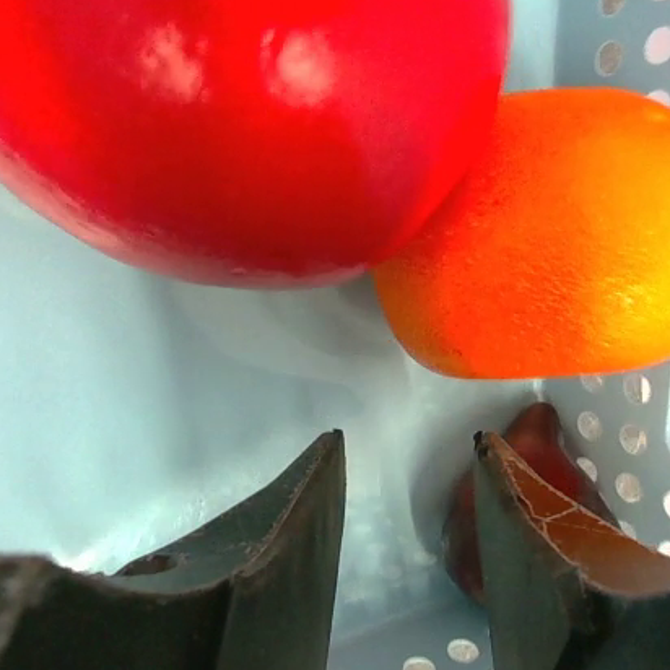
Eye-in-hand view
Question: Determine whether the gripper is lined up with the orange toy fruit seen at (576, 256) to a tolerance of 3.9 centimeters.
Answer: no

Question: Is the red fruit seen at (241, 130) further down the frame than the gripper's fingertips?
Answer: no

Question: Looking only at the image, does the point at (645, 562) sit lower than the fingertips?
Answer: yes

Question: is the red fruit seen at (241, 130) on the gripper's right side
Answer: no

